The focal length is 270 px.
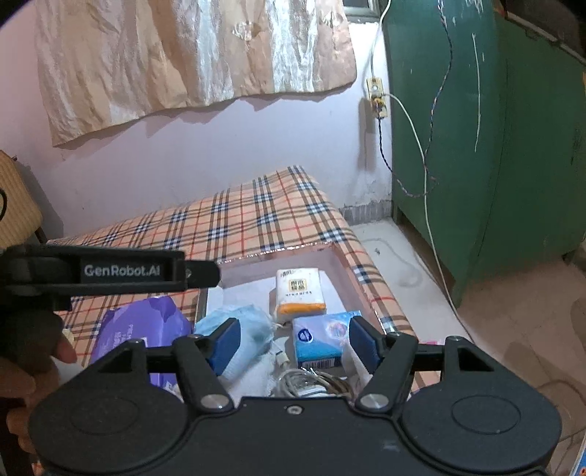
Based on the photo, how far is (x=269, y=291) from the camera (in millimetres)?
357

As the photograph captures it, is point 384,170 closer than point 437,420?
No

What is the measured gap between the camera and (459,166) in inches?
24.57

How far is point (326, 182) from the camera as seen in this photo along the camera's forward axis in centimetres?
112.5

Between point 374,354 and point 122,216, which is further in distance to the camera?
point 122,216

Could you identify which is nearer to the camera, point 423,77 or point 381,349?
point 381,349

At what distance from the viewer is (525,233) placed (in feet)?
2.064

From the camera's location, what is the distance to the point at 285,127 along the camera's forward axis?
3.166 ft

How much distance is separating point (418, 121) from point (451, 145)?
20.3cm

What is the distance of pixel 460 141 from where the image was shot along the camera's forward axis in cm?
58.4

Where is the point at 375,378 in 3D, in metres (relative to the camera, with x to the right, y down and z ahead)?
(0.021, 0.032, 0.065)

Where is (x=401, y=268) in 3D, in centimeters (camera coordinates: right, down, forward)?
(40.3, 4.5, 98.0)

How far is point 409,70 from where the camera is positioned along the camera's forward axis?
0.703 metres

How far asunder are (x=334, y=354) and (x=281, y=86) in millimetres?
935

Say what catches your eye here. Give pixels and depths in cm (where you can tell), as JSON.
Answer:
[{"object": "purple wipes pack", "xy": [147, 324], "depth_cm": 24.1}, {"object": "crumpled blue face mask", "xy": [249, 330]}, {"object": "clear box", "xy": [340, 263]}, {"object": "white cable", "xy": [312, 382]}, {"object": "blue tissue pack", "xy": [325, 338], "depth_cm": 25.7}, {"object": "white-and-orange tissue pack", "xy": [300, 293], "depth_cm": 30.8}]

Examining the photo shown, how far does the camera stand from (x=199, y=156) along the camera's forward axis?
97.5 centimetres

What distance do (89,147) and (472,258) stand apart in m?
1.469

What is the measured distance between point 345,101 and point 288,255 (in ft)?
2.758
